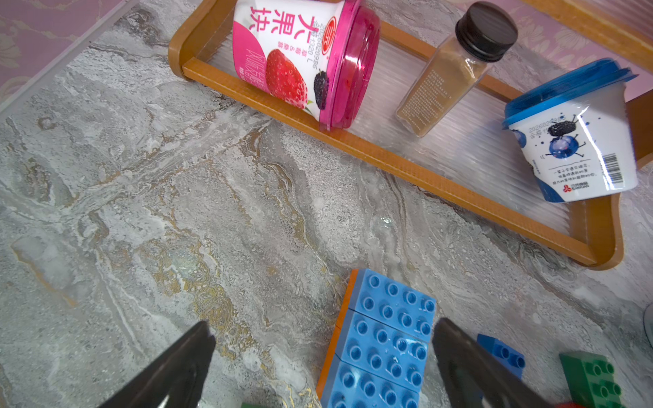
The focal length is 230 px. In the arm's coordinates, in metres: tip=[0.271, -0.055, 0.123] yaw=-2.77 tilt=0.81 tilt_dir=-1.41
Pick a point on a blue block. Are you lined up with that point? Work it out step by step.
Blue block: pixel (384, 299)
Where the gripper would land if it went straight down: (295, 304)
Error right in the image ≈ 0.066 m
Error up in the image ≈ 0.006 m
Image right, in the arm's axes = (cos(yaw), sin(yaw)) = (cos(-2.77), sin(-2.77)) = (-0.932, -0.363)
Image up, in the arm's axes = (-sin(yaw), cos(yaw)) = (0.363, -0.932)
Move = error right × image right + error up × image up = 0.066 × (-0.932, -0.363) + 0.006 × (0.363, -0.932) = (-0.059, -0.030) m
Target = tip + move = (0.271, -0.055) + (-0.059, -0.030) = (0.212, -0.085) m
Distance to move = √((-0.059)² + (-0.030)²) = 0.066 m
Lined up (within 0.02 m)? 0.066 ≥ 0.02, so no
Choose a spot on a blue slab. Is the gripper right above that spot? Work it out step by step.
Blue slab: pixel (354, 388)
Where the gripper would land if it went straight down: (295, 304)
Error right in the image ≈ 0.038 m
Error up in the image ≈ -0.047 m
Image right, in the arm's axes = (cos(yaw), sin(yaw)) = (cos(-2.77), sin(-2.77)) = (-0.932, -0.363)
Image up, in the arm's axes = (-sin(yaw), cos(yaw)) = (0.363, -0.932)
Move = error right × image right + error up × image up = 0.038 × (-0.932, -0.363) + (-0.047) × (0.363, -0.932) = (-0.052, 0.030) m
Target = tip + move = (0.271, -0.055) + (-0.052, 0.030) = (0.219, -0.025) m
Distance to move = √((-0.052)² + 0.030²) = 0.060 m
Lined up (within 0.02 m)? 0.060 ≥ 0.02, so no
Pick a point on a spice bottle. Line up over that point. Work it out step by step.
Spice bottle: pixel (479, 43)
Where the gripper would land if it went straight down: (295, 304)
Error right in the image ≈ 0.116 m
Error up in the image ≈ 0.173 m
Image right, in the arm's axes = (cos(yaw), sin(yaw)) = (cos(-2.77), sin(-2.77)) = (-0.932, -0.363)
Image up, in the arm's axes = (-sin(yaw), cos(yaw)) = (0.363, -0.932)
Move = error right × image right + error up × image up = 0.116 × (-0.932, -0.363) + 0.173 × (0.363, -0.932) = (-0.045, -0.203) m
Target = tip + move = (0.271, -0.055) + (-0.045, -0.203) = (0.226, -0.258) m
Distance to move = √((-0.045)² + (-0.203)²) = 0.208 m
Lined up to begin with (within 0.02 m)? 0.208 ≥ 0.02, so no
